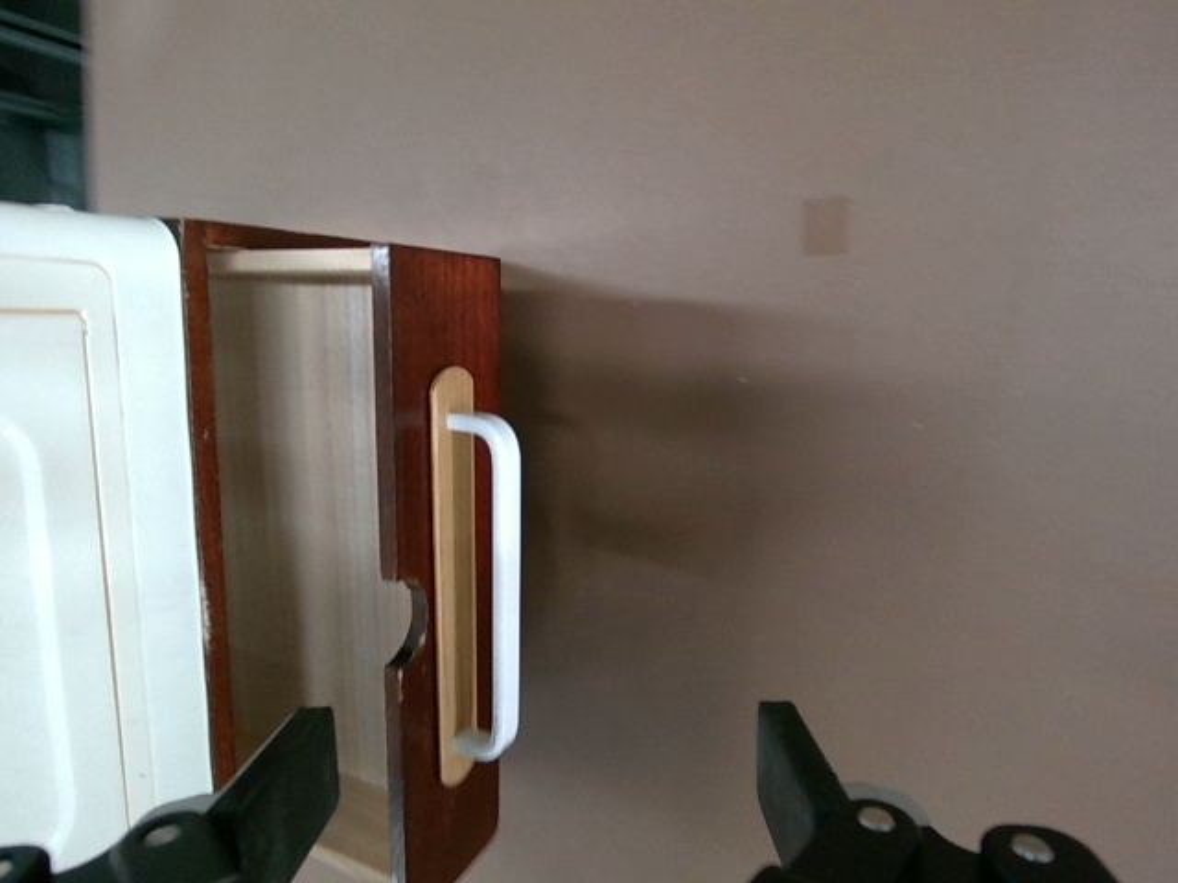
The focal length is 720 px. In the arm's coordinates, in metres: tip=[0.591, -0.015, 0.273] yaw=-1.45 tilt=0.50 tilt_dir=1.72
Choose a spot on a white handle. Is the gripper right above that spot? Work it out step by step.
White handle: at (475, 744)
Spot straight below the gripper: (807, 461)
Offset right in the image: about -0.128 m
Offset up in the image: about -0.131 m
Image right, in the arm's axes = (cos(yaw), sin(yaw)) = (cos(-1.45), sin(-1.45)) = (0.121, -0.993)
Image up, in the arm's axes = (-sin(yaw), cos(yaw)) = (0.993, 0.121)
Move = offset right * image right + offset up * image up = -0.128 * (0.121, -0.993) + (-0.131) * (0.993, 0.121) = (-0.146, 0.111) m
Goal = tip + move = (0.591, -0.015) + (-0.146, 0.111) = (0.445, 0.096) m
Distance to move = sqrt((-0.146)^2 + 0.111^2) = 0.183 m
Lined up (within 0.02 m)? 0.183 >= 0.02, so no
